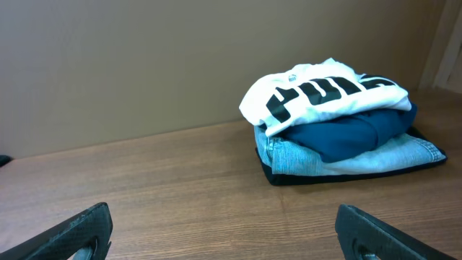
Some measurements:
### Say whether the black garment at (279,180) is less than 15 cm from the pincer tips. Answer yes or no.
no

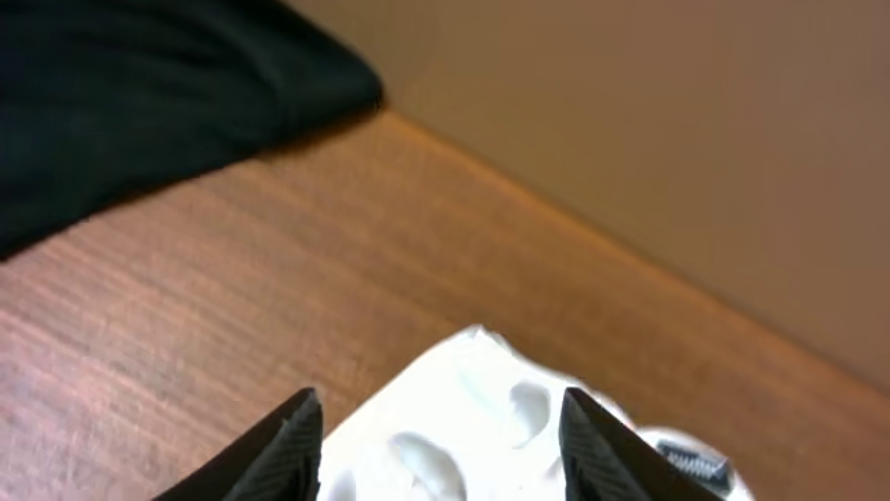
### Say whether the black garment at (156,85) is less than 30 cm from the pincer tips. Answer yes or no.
yes

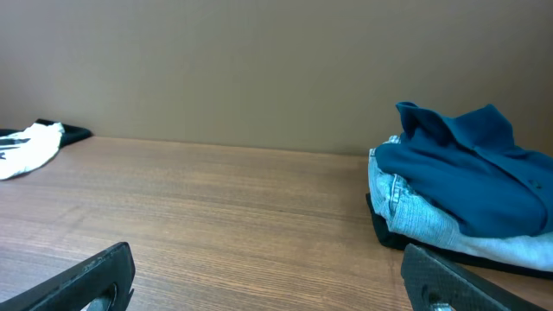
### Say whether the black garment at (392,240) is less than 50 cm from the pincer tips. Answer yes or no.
yes

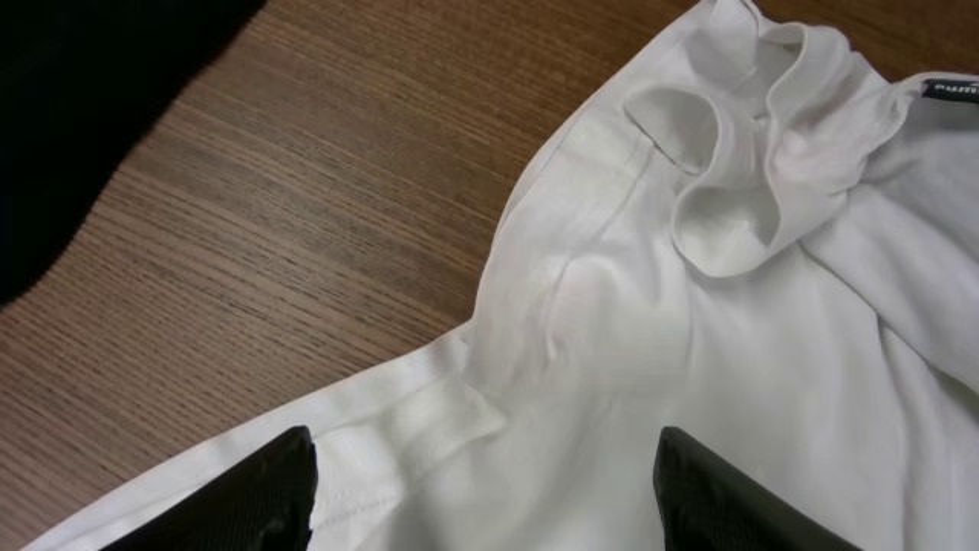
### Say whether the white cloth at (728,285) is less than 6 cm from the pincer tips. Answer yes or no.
no

